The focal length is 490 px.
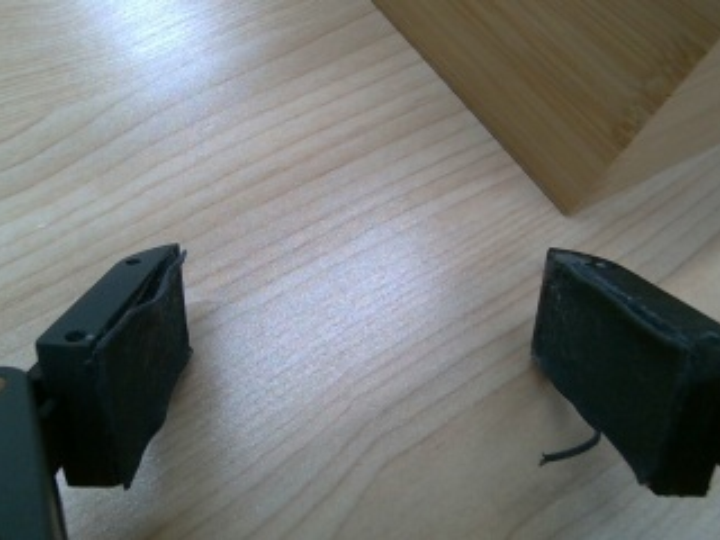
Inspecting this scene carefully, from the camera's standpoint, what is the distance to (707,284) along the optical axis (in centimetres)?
12.3

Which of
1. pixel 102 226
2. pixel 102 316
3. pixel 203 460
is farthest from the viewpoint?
pixel 102 226

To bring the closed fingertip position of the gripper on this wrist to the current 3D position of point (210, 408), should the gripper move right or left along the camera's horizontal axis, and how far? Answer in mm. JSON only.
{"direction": "left", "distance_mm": 29}

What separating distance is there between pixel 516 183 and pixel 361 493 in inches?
3.39

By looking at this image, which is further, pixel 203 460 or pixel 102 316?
pixel 203 460

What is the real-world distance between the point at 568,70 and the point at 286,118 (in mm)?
70

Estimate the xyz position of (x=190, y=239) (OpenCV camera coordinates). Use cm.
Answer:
(-4.1, -0.7, 11.5)

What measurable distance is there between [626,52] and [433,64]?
6.1cm

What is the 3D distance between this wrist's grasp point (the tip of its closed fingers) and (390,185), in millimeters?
34

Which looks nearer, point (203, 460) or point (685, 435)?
point (685, 435)

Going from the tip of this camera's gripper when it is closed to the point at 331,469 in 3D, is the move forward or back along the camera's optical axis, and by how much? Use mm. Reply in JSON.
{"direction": "back", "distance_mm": 18}

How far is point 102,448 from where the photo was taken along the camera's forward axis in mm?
61

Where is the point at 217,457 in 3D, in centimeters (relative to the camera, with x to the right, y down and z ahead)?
(-2.8, 3.7, 9.4)

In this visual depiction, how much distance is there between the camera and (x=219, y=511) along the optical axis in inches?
3.54

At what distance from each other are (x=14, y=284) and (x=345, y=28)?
120mm

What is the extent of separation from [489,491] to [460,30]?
11.3 cm

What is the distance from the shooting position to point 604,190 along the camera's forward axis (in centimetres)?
12.5

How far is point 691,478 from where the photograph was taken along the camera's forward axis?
69 millimetres

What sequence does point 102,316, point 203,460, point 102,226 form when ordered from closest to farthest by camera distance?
point 102,316, point 203,460, point 102,226

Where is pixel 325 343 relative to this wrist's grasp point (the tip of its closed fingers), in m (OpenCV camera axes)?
(-0.006, 0.009, -0.007)

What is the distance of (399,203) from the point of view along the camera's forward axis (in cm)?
12.6

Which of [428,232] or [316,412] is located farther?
[428,232]

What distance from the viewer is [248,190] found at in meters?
0.123

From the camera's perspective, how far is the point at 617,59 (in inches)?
3.94

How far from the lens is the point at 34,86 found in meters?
0.132

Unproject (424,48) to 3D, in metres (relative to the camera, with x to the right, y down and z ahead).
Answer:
(0.019, -0.067, 0.149)

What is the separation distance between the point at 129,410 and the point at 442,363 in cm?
6.5
